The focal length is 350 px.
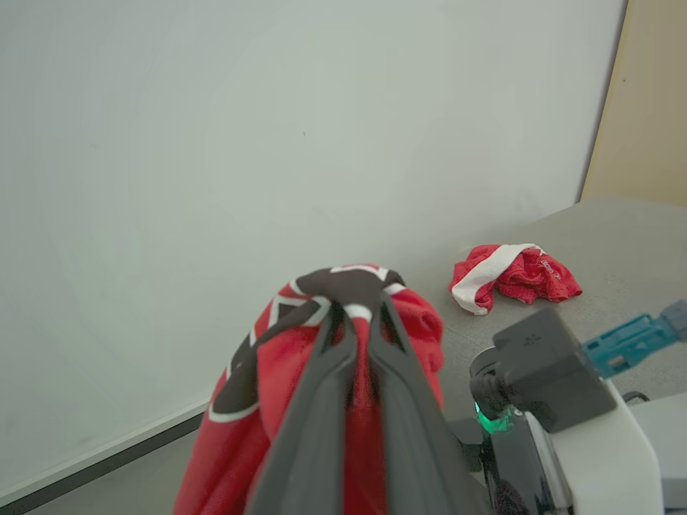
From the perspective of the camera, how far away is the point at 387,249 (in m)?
0.962

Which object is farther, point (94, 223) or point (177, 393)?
point (177, 393)

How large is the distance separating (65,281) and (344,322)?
24.87 inches

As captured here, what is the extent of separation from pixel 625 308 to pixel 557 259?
0.172 metres

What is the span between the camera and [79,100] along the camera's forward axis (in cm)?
49.7

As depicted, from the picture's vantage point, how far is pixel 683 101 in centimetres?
111.6

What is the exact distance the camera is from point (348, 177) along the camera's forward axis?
32.02 inches

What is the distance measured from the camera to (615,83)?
1.243 meters

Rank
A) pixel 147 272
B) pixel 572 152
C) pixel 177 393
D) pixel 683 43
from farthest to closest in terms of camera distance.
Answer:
pixel 572 152, pixel 683 43, pixel 177 393, pixel 147 272

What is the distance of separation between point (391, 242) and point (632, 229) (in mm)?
558

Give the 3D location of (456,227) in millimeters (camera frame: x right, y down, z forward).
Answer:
(362, -97, 1114)

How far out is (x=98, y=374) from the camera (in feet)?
2.012

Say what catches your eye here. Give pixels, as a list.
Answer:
- broad white band (483,274)

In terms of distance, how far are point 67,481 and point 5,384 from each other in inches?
9.47

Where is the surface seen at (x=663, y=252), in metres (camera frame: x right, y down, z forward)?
(0.627, -0.010, 0.644)

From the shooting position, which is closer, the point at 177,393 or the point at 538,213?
the point at 177,393

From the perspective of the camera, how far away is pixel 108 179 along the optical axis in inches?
21.45

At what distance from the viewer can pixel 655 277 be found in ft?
1.861
